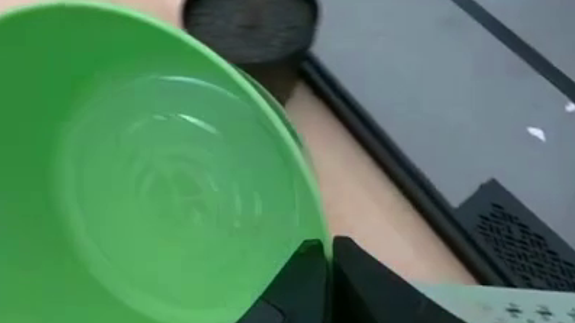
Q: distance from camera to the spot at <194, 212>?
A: 15 centimeters
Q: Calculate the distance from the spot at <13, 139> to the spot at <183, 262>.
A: 6 centimeters
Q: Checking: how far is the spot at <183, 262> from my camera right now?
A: 15 centimeters
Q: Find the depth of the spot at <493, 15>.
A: 179 centimeters
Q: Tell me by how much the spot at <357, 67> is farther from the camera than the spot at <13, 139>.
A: 151 centimeters
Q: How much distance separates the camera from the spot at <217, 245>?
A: 15 centimeters
